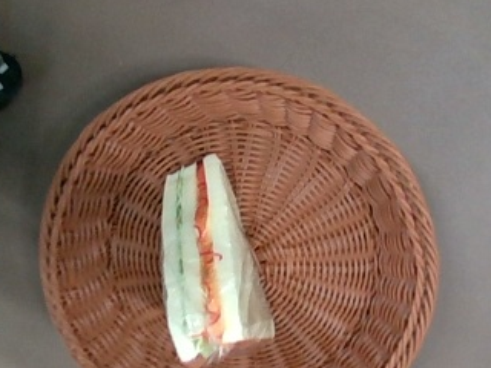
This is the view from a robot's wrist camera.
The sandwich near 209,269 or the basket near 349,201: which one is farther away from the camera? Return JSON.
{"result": "basket"}

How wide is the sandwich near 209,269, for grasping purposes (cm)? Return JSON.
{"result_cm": 6.4}

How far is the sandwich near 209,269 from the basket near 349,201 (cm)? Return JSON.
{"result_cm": 12.8}

